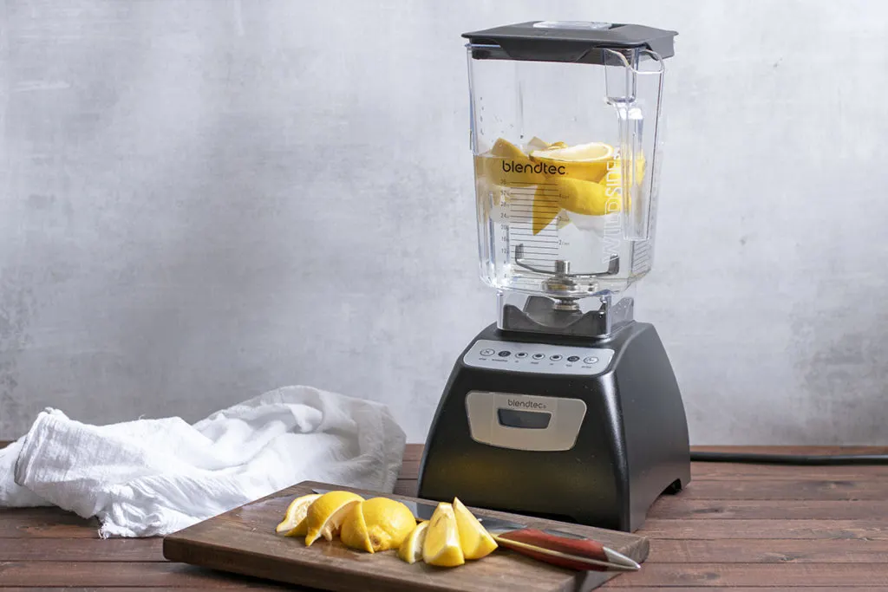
- Checking: how far is the clear blender jar from my camera right now?
- Along the camera's viewing axis, the clear blender jar is 1.3 m out.
- Find the distance between the yellow citrus fruit near (577,159) and the camera.
- The image puts the yellow citrus fruit near (577,159) at a depth of 1.3 m.
- From the camera, how far is the black blender lid?
- The black blender lid is at a depth of 1.3 m.
